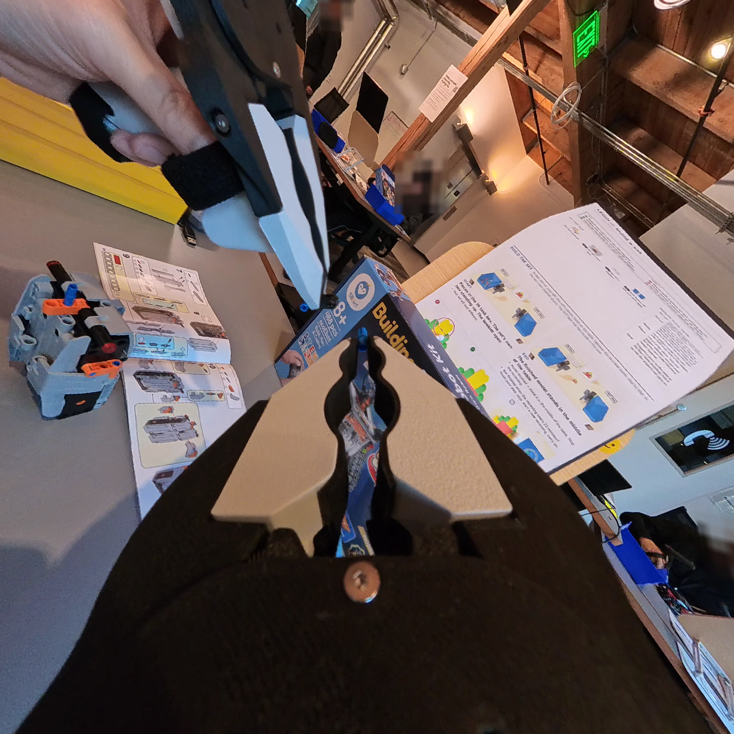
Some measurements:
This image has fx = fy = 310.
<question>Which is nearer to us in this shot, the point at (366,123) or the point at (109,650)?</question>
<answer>point at (109,650)</answer>
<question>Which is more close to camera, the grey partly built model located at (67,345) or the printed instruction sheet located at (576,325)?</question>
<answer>grey partly built model</answer>
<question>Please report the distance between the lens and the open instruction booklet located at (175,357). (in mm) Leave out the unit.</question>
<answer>364</answer>
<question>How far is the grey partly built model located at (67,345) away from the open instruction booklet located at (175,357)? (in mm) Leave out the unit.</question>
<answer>167</answer>
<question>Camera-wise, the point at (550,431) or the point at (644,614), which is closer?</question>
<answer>point at (550,431)</answer>
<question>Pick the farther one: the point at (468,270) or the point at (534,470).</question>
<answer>point at (468,270)</answer>
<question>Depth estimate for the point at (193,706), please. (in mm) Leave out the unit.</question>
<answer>39</answer>
